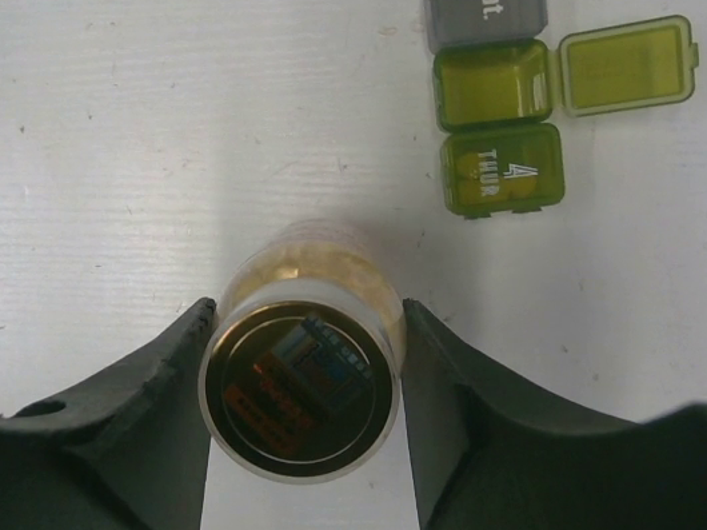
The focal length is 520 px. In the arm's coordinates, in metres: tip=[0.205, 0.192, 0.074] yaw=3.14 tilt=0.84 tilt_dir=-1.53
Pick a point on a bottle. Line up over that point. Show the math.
Bottle: pixel (307, 346)
Going straight down, the gripper lands at: (311, 312)
Error right in the image ≈ 0.002 m
Error up in the image ≈ 0.000 m
Image right, in the arm's axes = (cos(yaw), sin(yaw)) = (cos(3.14), sin(3.14)) = (-1.000, 0.002)
Image up, in the arm's axes = (-sin(yaw), cos(yaw)) = (-0.002, -1.000)
Move = error right × image right + error up × image up = 0.002 × (-1.000, 0.002) + 0.000 × (-0.002, -1.000) = (-0.002, 0.000) m
Goal = tip + move = (0.205, 0.192) + (-0.002, 0.000) = (0.203, 0.192) m
Length of the move = √((-0.002)² + 0.000²) = 0.002 m
Lined up to begin with (within 0.02 m)? 0.002 < 0.02, so yes
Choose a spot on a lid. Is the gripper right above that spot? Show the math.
Lid: pixel (496, 170)
Going straight down, the gripper lands at: (311, 312)
Error right in the image ≈ 0.061 m
Error up in the image ≈ 0.043 m
Image right, in the arm's axes = (cos(yaw), sin(yaw)) = (cos(3.14), sin(3.14)) = (-1.000, 0.002)
Image up, in the arm's axes = (-sin(yaw), cos(yaw)) = (-0.002, -1.000)
Move = error right × image right + error up × image up = 0.061 × (-1.000, 0.002) + 0.043 × (-0.002, -1.000) = (-0.061, -0.043) m
Goal = tip + move = (0.205, 0.192) + (-0.061, -0.043) = (0.144, 0.149) m
Length of the move = √((-0.061)² + (-0.043)²) = 0.075 m
Lined up (within 0.02 m)? 0.075 ≥ 0.02, so no
